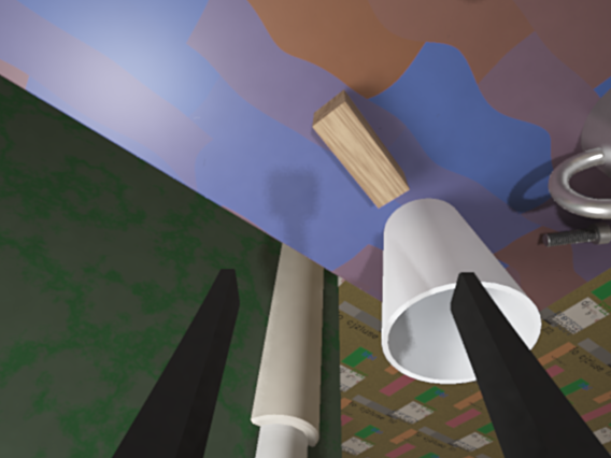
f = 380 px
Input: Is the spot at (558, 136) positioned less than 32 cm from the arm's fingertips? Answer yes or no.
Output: Yes.
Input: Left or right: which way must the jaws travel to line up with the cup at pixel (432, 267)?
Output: Right.
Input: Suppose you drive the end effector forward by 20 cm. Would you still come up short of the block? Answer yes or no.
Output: No.
